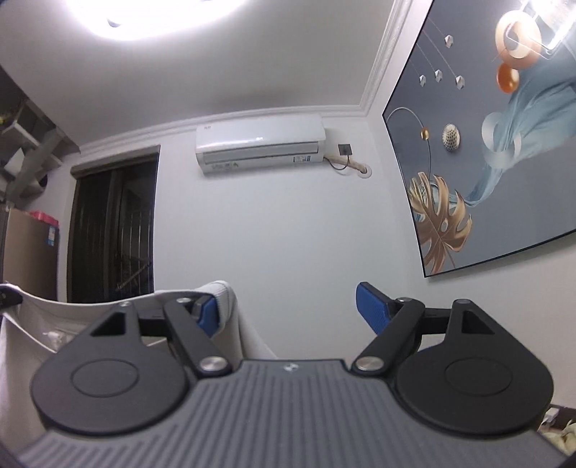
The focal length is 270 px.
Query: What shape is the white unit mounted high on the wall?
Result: A long rectangular box
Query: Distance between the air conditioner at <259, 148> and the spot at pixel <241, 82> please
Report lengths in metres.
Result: 0.44 m
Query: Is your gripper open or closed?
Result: Open
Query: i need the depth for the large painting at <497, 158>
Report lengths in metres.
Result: 0.66 m
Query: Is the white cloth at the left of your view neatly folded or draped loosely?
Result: The white cloth is draped loosely, not neatly folded.
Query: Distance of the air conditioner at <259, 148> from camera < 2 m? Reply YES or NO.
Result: YES
